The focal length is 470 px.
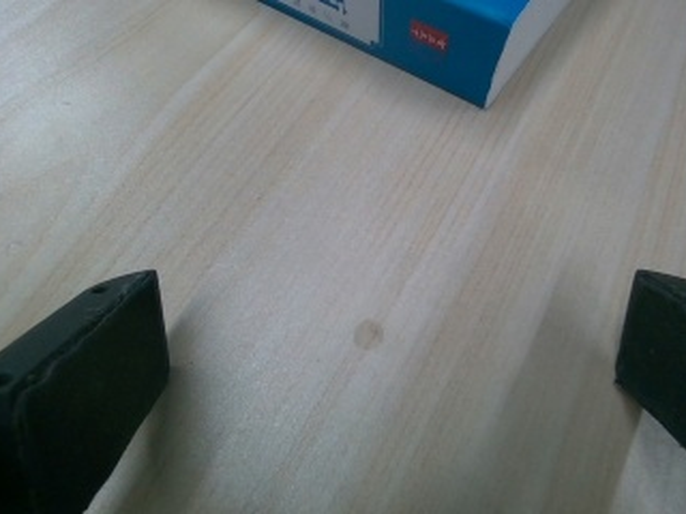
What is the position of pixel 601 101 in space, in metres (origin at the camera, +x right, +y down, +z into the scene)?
(0.073, -0.044, 0.129)

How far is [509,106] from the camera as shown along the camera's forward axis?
0.128 m

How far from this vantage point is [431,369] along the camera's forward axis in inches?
3.73

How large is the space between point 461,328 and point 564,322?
0.074ft

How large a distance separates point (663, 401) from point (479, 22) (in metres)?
0.088

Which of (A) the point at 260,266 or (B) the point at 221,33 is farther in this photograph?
(B) the point at 221,33

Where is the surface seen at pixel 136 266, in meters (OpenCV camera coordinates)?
(-0.047, 0.002, 0.105)

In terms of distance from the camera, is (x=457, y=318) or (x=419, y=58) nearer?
(x=457, y=318)

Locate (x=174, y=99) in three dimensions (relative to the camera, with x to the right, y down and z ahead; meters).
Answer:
(-0.047, -0.044, 0.129)

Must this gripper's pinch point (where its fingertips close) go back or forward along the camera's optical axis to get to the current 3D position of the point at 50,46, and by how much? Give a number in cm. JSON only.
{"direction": "forward", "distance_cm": 2.6}

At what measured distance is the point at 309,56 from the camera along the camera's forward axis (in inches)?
5.38

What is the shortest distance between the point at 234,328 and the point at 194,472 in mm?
28

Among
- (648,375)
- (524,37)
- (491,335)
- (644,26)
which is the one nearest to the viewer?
(648,375)

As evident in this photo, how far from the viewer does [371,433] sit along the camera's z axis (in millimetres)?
89

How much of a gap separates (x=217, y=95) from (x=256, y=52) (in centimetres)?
2.0

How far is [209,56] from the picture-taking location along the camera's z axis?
13.6 centimetres

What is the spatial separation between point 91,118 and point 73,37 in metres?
0.036

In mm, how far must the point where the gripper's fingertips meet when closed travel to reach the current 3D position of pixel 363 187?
25

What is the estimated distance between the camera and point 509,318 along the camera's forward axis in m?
0.100

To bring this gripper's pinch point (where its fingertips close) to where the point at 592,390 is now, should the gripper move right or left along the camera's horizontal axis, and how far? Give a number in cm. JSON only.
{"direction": "right", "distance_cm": 3.9}

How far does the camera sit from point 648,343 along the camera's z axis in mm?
77

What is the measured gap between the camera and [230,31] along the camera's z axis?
14.2 centimetres

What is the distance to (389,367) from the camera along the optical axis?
9.5cm

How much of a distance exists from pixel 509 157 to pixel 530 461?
2.87 inches

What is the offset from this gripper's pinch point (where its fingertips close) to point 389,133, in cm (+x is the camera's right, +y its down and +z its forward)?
(0.1, -3.9, 1.1)

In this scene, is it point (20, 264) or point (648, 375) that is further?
point (20, 264)

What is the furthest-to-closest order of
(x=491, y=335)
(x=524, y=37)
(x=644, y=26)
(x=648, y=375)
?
(x=644, y=26)
(x=524, y=37)
(x=491, y=335)
(x=648, y=375)
